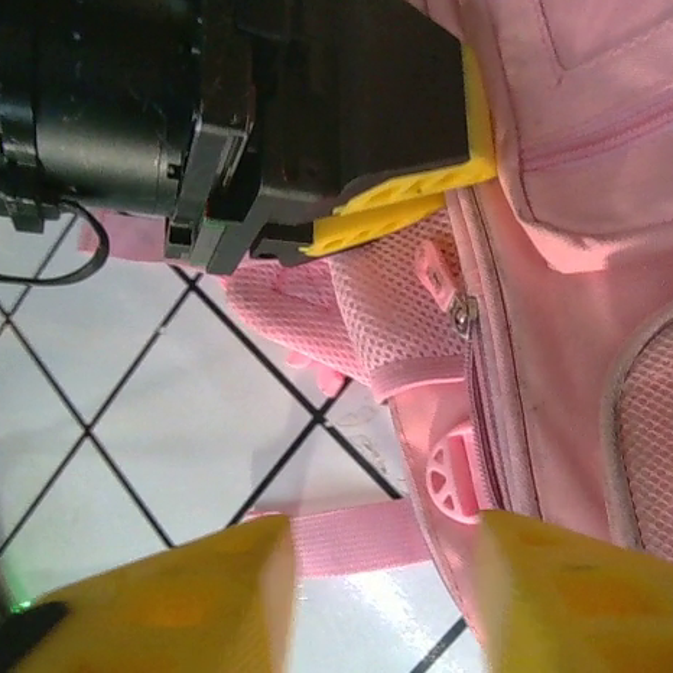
Please estimate how far the pink strap lies ahead of the gripper tips along its pointing axis.
10.3 centimeters

Side offset from my fingertips to the pink strap?
left by 1.2 centimeters

